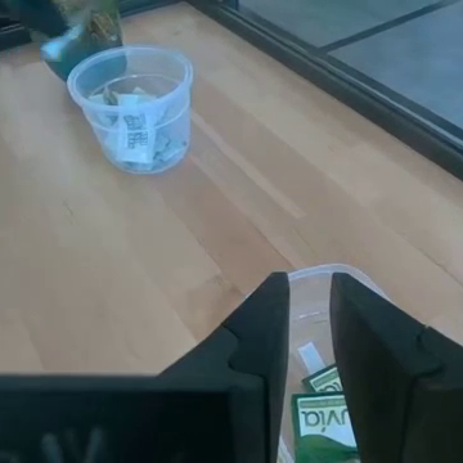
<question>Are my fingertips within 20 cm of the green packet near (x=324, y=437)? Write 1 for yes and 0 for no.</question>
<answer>1</answer>
